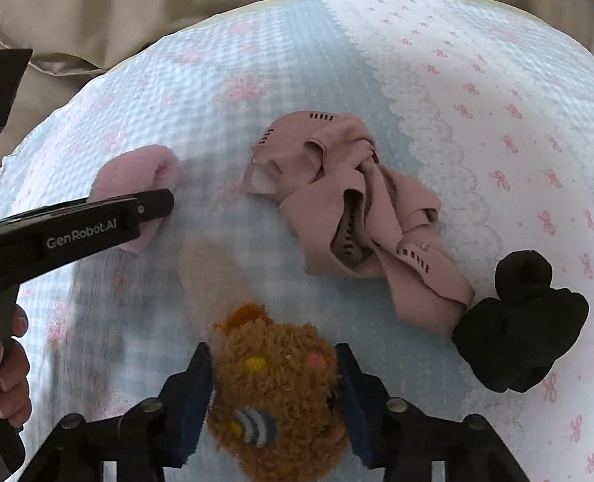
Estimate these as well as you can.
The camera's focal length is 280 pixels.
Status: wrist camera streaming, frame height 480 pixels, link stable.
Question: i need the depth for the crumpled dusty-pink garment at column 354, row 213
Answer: 11.7 cm.

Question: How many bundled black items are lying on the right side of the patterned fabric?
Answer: There is one bundled black item on the right side.

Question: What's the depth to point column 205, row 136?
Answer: 20.1 cm.

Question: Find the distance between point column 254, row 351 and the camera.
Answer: 9.5 cm.

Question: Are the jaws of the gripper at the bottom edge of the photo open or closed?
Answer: The gripper is open, with its jaws spread apart.

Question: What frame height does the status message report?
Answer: The reported frame height is 480 pixels.

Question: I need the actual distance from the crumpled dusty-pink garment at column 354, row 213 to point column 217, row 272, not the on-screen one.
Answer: 7.4 cm.

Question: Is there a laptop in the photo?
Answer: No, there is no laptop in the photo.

